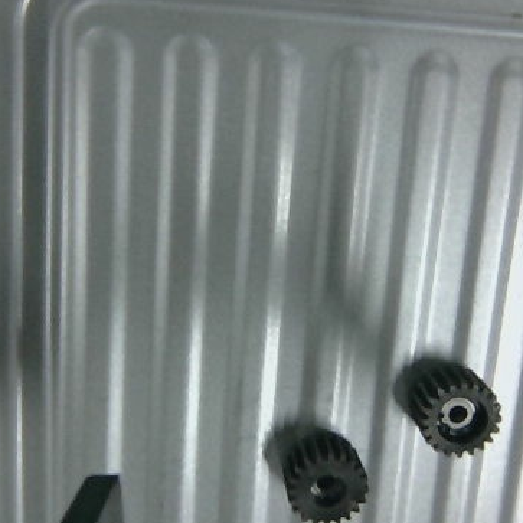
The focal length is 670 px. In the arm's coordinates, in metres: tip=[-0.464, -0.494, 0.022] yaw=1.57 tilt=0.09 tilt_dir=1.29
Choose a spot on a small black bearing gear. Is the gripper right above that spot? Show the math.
Small black bearing gear: at (324, 476)
Where the gripper would land: (314, 463)
Error right in the picture ≈ 0.004 m
Error up in the picture ≈ -0.006 m
Picture right, in the arm's axes = (cos(yaw), sin(yaw)) = (cos(1.57), sin(1.57)) = (0.001, 1.000)
Picture up, in the arm's axes = (-sin(yaw), cos(yaw)) = (-1.000, 0.001)
Move = error right × picture right + error up × picture up = 0.004 × (0.001, 1.000) + (-0.006) × (-1.000, 0.001) = (0.006, 0.004) m
Goal = tip + move = (-0.464, -0.494) + (0.006, 0.004) = (-0.458, -0.490) m
Distance to move = √(0.006² + 0.004²) = 0.007 m
Lined up (within 0.02 m)? 0.007 < 0.02, so yes
